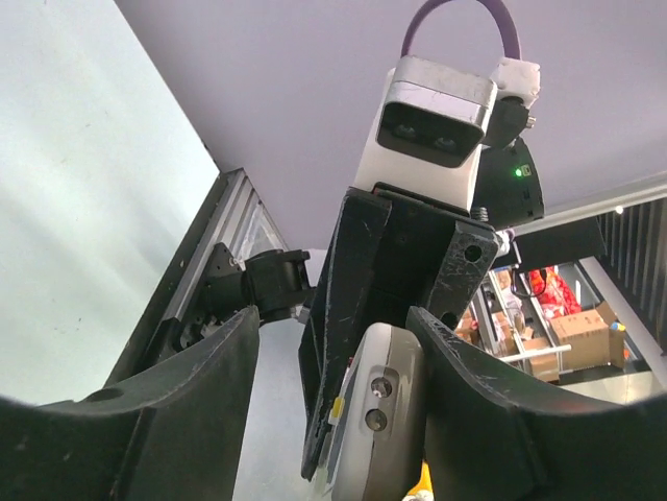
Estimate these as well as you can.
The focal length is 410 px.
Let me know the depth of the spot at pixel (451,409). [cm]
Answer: 9.7cm
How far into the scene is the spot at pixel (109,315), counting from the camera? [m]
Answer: 0.405m
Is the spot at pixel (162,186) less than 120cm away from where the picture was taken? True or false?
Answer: True
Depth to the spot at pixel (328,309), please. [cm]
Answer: 18.5cm
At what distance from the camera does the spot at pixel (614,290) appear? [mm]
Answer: 4090mm
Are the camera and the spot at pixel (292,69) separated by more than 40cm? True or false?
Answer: True
